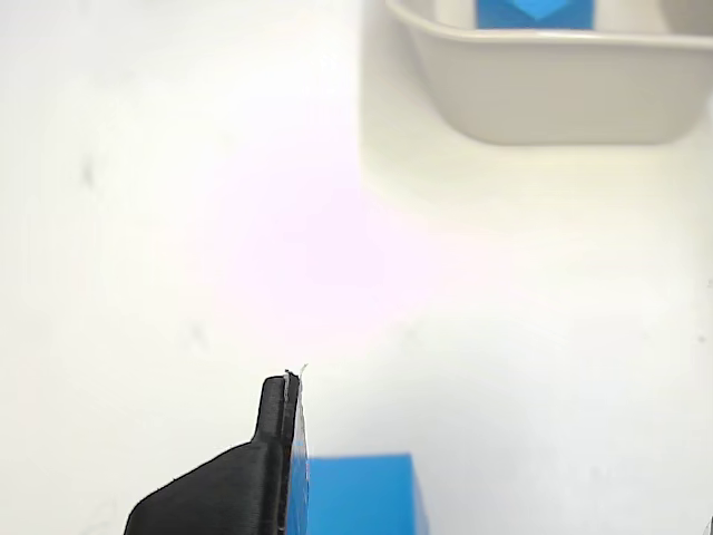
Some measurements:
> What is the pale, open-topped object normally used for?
Holding or storing items
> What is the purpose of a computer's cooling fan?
It moves air through the computer to carry heat away from its components.
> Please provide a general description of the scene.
A black gripper finger extends from the lower left over a bright white surface, next to a blue block at the bottom of the view. A pale, open container stands at the upper right with something blue inside it. The rest of the surface is mostly bare, apart from a few faint marks.
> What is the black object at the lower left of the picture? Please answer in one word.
Gripper
> Estimate the camera's range to the bin at (x=545, y=88).
12.9 inches
> When you look at this picture and think about how far things are from the camera, which would you say is nearer, pixel (x=498, y=494) or pixel (x=442, y=265)?
pixel (x=498, y=494)
